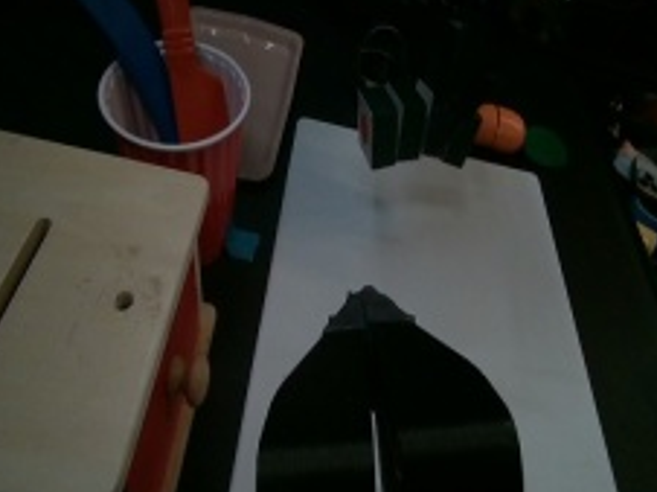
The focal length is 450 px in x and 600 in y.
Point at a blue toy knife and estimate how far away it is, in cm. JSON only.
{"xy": [140, 62], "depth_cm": 29.0}
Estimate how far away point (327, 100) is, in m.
0.497
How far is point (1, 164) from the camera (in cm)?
23.2
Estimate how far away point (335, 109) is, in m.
0.490
